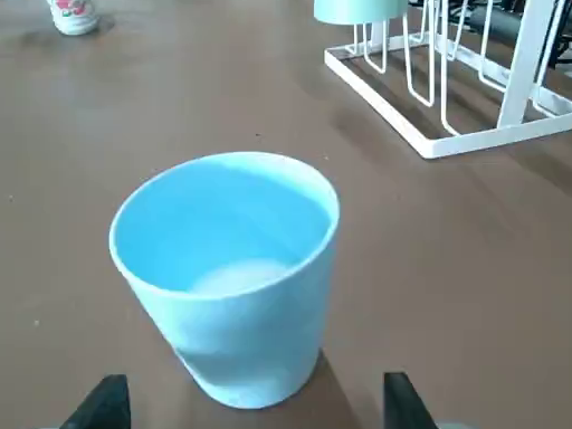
What distance along the pointing axis separates the jaws from the blue ceramic cup at 228,272 in centimeters?

4.1 cm.

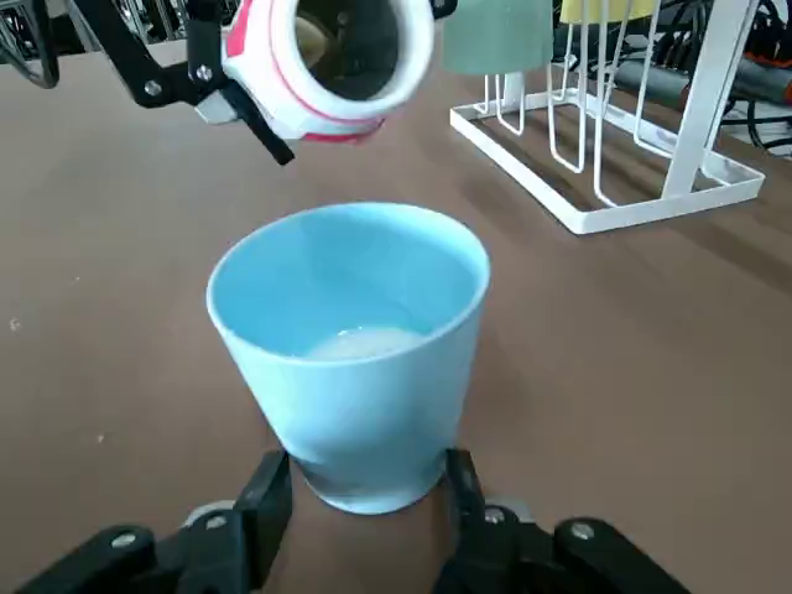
What distance along the pointing axis separates the jaws from the cup at 352,347 in centimeters?

1.8 cm.

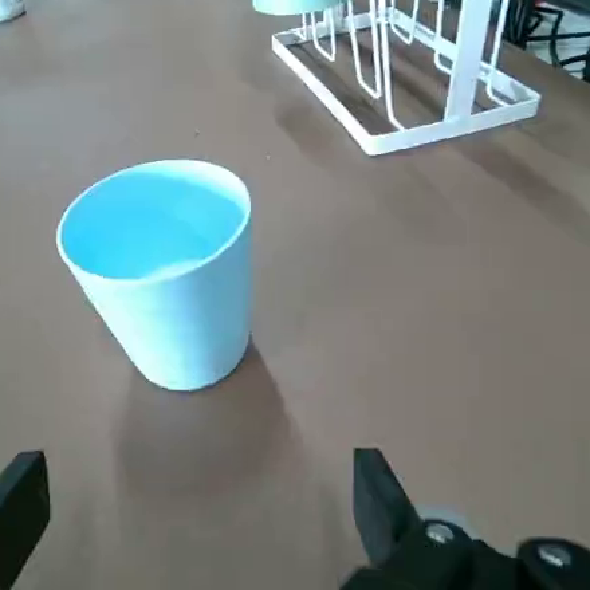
What distance along the pointing axis separates the jaws from the blue ceramic cup at 172,282 in centimeters?

2.8 cm.

